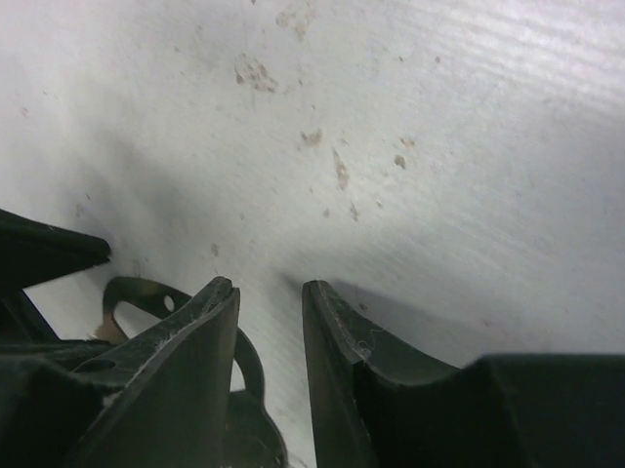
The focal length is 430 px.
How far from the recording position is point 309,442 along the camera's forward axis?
17.2 cm

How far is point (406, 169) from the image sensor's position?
0.131m

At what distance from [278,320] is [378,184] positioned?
6.9 centimetres

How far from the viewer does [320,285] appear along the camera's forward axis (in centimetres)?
13.4

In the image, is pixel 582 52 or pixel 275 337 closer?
pixel 582 52

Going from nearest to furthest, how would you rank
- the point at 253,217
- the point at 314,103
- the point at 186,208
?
the point at 314,103 < the point at 253,217 < the point at 186,208

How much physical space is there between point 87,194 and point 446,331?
0.675 ft

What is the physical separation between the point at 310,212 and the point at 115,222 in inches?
5.03

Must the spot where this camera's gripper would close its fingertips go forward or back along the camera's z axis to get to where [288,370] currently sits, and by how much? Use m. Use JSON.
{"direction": "forward", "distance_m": 0.023}

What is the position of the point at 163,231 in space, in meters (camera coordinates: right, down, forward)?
(-0.072, -0.001, 0.201)

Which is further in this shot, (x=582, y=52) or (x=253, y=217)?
(x=253, y=217)

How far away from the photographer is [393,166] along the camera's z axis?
133 mm

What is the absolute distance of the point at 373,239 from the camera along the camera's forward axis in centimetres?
14.1

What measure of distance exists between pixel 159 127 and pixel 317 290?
112 mm

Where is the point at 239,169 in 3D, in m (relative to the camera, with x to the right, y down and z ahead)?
(-0.029, -0.026, 0.167)

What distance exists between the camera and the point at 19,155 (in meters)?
0.276

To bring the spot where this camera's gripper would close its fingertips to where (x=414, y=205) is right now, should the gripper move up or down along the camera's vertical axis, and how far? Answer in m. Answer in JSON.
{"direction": "up", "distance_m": 0.027}

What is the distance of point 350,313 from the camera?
106 millimetres

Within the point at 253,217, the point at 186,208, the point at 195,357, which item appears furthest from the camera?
the point at 186,208

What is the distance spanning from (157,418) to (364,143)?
0.331ft

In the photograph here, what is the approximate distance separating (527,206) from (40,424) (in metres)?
0.115

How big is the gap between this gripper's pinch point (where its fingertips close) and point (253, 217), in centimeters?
3.2

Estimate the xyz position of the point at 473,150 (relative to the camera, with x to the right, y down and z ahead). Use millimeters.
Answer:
(44, -23, 120)

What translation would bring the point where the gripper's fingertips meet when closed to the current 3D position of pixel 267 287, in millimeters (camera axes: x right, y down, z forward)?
(-3, 3, 21)

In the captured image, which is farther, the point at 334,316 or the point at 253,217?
the point at 253,217

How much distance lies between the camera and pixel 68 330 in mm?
280

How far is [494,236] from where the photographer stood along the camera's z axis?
121mm
